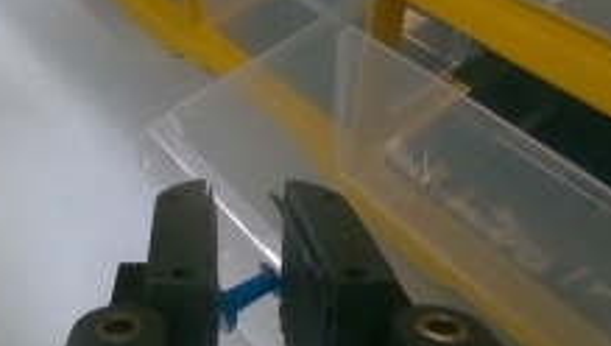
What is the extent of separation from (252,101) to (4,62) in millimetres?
220

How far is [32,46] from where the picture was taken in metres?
0.34

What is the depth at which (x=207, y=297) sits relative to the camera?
0.241ft

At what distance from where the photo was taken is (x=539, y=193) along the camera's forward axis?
176 mm

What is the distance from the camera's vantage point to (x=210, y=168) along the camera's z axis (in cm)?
15.1

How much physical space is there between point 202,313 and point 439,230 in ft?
0.53

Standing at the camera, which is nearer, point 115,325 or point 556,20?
point 115,325

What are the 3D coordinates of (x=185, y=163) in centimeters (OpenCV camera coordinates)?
(-3.1, -0.3, 15.3)

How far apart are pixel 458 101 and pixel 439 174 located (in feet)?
0.12

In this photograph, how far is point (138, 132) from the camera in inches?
11.80

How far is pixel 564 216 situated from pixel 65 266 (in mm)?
189

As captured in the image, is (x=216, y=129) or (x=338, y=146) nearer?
(x=216, y=129)

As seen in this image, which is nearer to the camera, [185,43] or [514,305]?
[514,305]

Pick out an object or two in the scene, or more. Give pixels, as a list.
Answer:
- small blue pin (246, 288)

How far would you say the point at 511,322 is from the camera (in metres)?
0.22

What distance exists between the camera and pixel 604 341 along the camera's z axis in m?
0.20

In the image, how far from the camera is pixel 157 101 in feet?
1.03

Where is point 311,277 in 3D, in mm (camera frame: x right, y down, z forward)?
(0, 14, 83)
